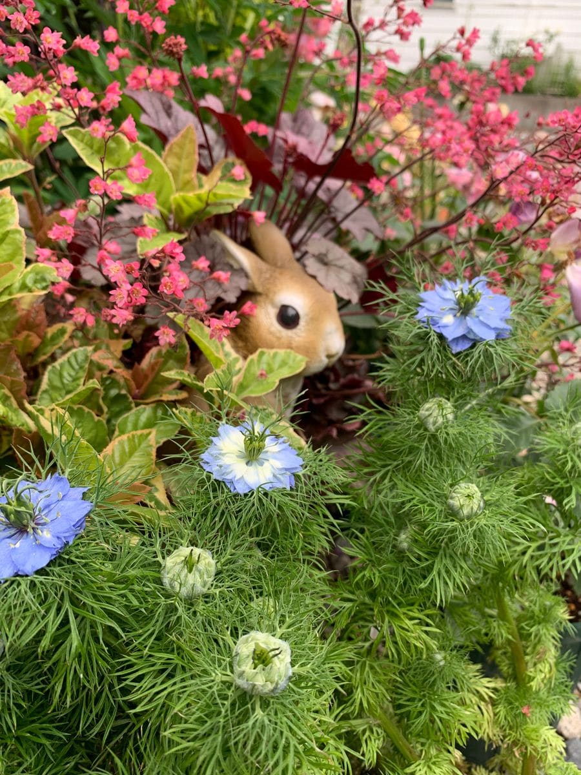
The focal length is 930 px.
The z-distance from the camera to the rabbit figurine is 49.9cm.
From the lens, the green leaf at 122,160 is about 48.8cm away.
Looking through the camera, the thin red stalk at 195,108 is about 52.0cm away.
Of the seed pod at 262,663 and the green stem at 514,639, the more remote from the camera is the green stem.
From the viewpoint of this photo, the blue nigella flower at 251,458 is 36.2cm away.
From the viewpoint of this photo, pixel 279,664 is 31.1cm away.
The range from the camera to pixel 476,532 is 39.6cm.
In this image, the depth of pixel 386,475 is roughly 44.4cm.
